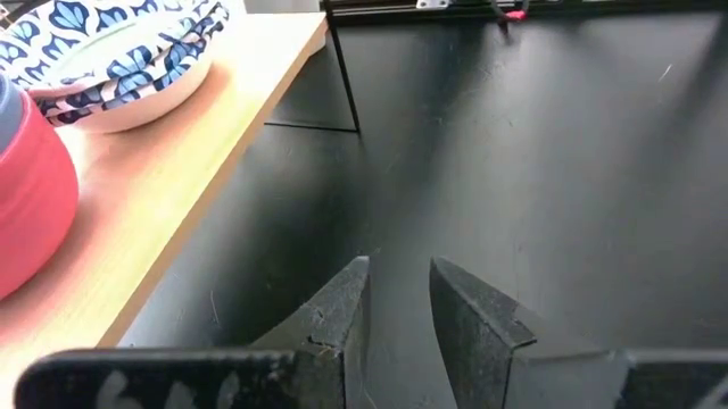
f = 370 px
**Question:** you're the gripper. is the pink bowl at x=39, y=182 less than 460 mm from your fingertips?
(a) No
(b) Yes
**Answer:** (b)

